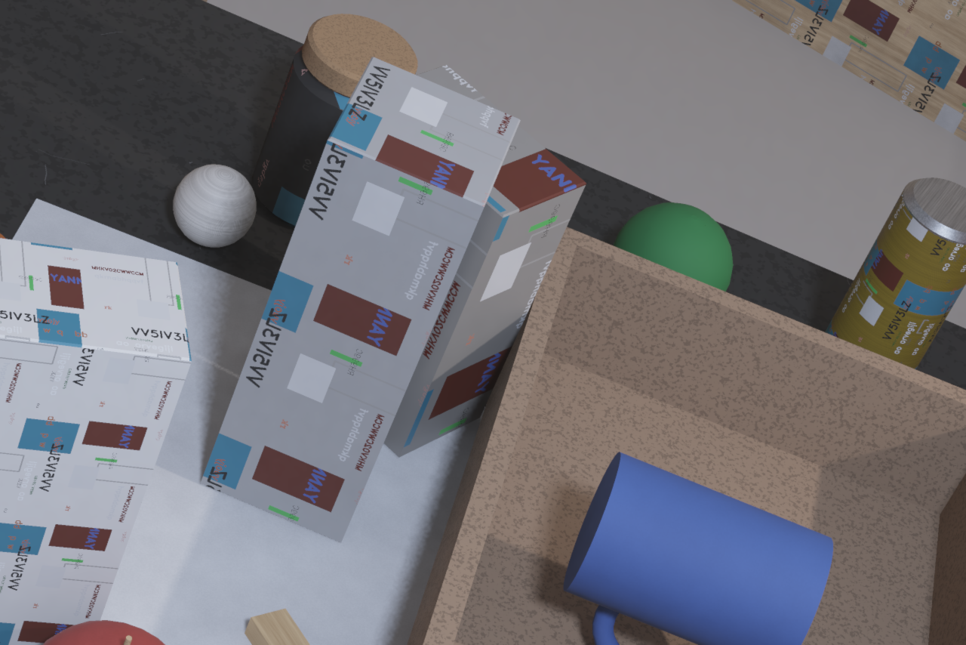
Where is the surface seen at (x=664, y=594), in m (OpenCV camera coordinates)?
(0.080, 0.120, 1.146)

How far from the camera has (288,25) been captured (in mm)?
3227

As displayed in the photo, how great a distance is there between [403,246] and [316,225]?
0.127 ft

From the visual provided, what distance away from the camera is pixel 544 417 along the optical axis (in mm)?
1329

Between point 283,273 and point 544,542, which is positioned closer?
point 283,273

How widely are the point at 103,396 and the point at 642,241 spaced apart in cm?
47.3

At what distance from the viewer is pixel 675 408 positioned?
1.37m

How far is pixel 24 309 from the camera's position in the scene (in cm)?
96.8

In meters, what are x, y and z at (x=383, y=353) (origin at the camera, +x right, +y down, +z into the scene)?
(-0.044, 0.014, 1.145)

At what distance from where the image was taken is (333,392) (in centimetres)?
116.4

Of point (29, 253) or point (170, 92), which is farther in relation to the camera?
point (170, 92)

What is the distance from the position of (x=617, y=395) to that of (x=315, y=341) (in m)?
0.26

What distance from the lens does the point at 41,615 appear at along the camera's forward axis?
3.474 ft

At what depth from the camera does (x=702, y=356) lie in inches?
53.13

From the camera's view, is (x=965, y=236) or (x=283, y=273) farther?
(x=965, y=236)

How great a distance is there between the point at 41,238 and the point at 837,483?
433 millimetres

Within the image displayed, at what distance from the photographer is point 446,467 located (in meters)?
1.28

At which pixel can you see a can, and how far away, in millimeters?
(909, 275), 1363 millimeters
